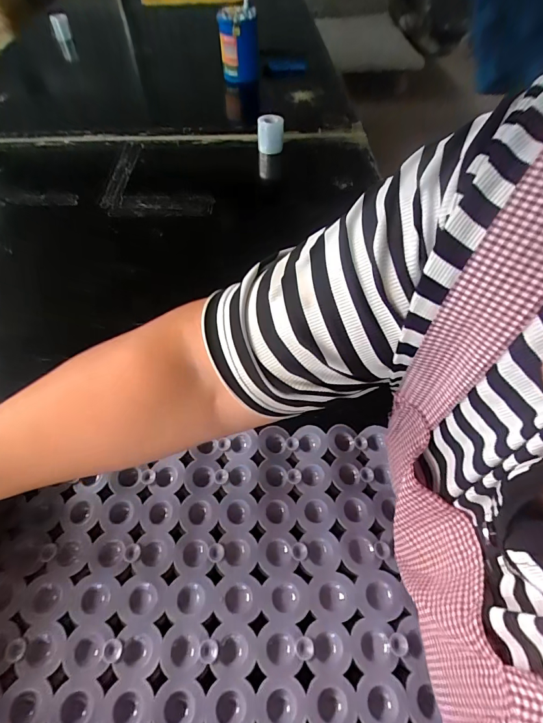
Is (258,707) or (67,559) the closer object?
(258,707)

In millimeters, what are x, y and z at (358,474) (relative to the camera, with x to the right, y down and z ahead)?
(96, 124, 407)

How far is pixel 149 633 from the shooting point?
1.058 feet

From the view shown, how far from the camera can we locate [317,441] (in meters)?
0.43

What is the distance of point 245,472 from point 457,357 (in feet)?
0.88

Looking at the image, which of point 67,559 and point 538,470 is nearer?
point 538,470

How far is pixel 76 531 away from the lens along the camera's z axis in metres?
0.37

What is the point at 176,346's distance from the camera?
26.4cm

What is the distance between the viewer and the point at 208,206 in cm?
81.5

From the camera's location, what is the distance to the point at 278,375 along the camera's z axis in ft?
0.79

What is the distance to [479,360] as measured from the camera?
198 mm

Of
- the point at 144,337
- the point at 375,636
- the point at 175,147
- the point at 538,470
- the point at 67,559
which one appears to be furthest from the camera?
the point at 175,147

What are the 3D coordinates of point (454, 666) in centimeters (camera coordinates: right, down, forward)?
(11.0, 18.4, 22.4)

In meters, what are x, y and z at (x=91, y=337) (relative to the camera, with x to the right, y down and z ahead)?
(-0.287, -0.038, 0.589)

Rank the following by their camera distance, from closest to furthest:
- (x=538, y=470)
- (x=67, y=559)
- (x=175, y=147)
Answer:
(x=538, y=470) < (x=67, y=559) < (x=175, y=147)

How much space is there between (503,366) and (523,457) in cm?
5.5

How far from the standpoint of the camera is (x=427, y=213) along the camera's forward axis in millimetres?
184

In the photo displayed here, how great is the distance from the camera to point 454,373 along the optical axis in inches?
8.59

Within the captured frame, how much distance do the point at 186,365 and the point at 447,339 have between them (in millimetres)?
170

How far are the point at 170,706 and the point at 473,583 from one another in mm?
258

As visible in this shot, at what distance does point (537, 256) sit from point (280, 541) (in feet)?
1.05

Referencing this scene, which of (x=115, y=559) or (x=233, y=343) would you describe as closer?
(x=233, y=343)

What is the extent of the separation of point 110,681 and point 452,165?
1.445ft
